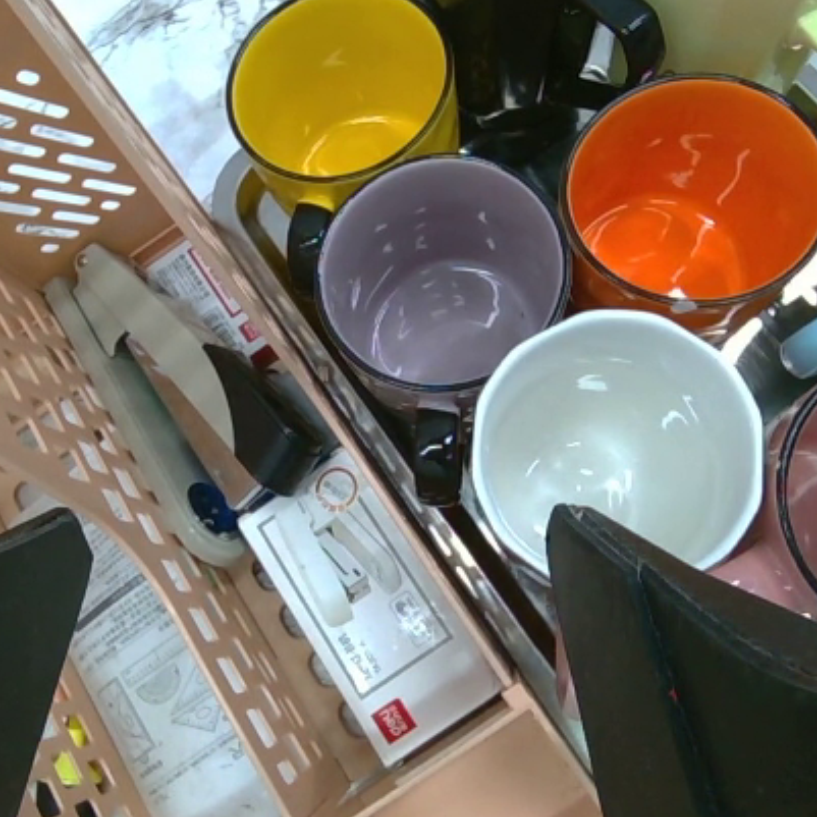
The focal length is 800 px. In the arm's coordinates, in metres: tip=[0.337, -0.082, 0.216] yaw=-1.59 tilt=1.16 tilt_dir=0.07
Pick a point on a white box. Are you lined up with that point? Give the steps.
White box: at (408, 669)
Where the gripper would land, going straight down: (411, 590)
Error right in the picture ≈ -0.001 m
Error up in the picture ≈ -0.028 m
Picture right, in the arm's axes = (cos(yaw), sin(yaw)) = (cos(-1.59), sin(-1.59)) = (-0.019, -1.000)
Picture up, in the arm's axes = (-sin(yaw), cos(yaw)) = (1.000, -0.019)
Move = error right × picture right + error up × picture up = -0.001 × (-0.019, -1.000) + (-0.028) × (1.000, -0.019) = (-0.028, 0.002) m
Target = tip + move = (0.337, -0.082) + (-0.028, 0.002) = (0.309, -0.080) m
Length of the move = √((-0.028)² + 0.002²) = 0.028 m
Lined up (within 0.02 m)? 0.028 ≥ 0.02, so no
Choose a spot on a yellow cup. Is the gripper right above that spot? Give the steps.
Yellow cup: at (343, 74)
Where the gripper would land, going straight down: (411, 590)
Error right in the picture ≈ -0.023 m
Error up in the picture ≈ 0.223 m
Picture right, in the arm's axes = (cos(yaw), sin(yaw)) = (cos(-1.59), sin(-1.59)) = (-0.019, -1.000)
Picture up, in the arm's axes = (-sin(yaw), cos(yaw)) = (1.000, -0.019)
Move = error right × picture right + error up × picture up = -0.023 × (-0.019, -1.000) + 0.223 × (1.000, -0.019) = (0.223, 0.019) m
Target = tip + move = (0.337, -0.082) + (0.223, 0.019) = (0.560, -0.063) m
Length of the move = √(0.223² + 0.019²) = 0.224 m
Lined up (within 0.02 m)? 0.224 ≥ 0.02, so no
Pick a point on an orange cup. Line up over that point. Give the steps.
Orange cup: at (697, 196)
Where the gripper would land, going straight down: (411, 590)
Error right in the picture ≈ 0.122 m
Error up in the picture ≈ 0.157 m
Picture right, in the arm's axes = (cos(yaw), sin(yaw)) = (cos(-1.59), sin(-1.59)) = (-0.019, -1.000)
Picture up, in the arm's axes = (-sin(yaw), cos(yaw)) = (1.000, -0.019)
Move = error right × picture right + error up × picture up = 0.122 × (-0.019, -1.000) + 0.157 × (1.000, -0.019) = (0.155, -0.125) m
Target = tip + move = (0.337, -0.082) + (0.155, -0.125) = (0.492, -0.207) m
Length of the move = √(0.155² + (-0.125)²) = 0.199 m
Lined up before the move (within 0.02 m)? 0.199 ≥ 0.02, so no
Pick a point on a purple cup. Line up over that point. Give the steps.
Purple cup: at (443, 271)
Where the gripper would land, going straight down: (411, 590)
Error right in the picture ≈ 0.015 m
Error up in the picture ≈ 0.139 m
Picture right, in the arm's axes = (cos(yaw), sin(yaw)) = (cos(-1.59), sin(-1.59)) = (-0.019, -1.000)
Picture up, in the arm's axes = (-sin(yaw), cos(yaw)) = (1.000, -0.019)
Move = error right × picture right + error up × picture up = 0.015 × (-0.019, -1.000) + 0.139 × (1.000, -0.019) = (0.139, -0.018) m
Target = tip + move = (0.337, -0.082) + (0.139, -0.018) = (0.476, -0.100) m
Length of the move = √(0.139² + (-0.018)²) = 0.140 m
Lined up before the move (within 0.02 m)? 0.140 ≥ 0.02, so no
